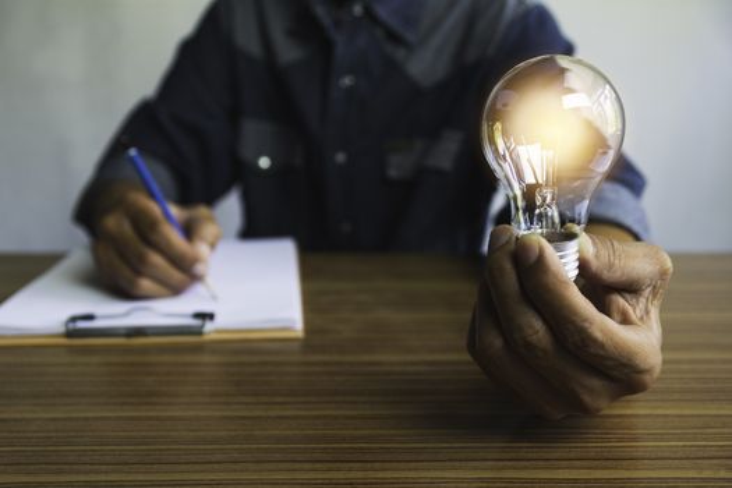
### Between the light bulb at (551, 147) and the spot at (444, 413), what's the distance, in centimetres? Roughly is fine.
15 centimeters

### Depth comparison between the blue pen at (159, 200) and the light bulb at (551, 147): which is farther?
the blue pen

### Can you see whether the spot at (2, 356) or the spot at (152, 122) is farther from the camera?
the spot at (152, 122)

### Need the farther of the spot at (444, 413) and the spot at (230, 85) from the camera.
the spot at (230, 85)

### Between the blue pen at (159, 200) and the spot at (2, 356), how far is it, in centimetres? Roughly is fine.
17 centimeters

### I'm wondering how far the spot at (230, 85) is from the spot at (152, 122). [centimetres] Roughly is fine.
9 centimeters

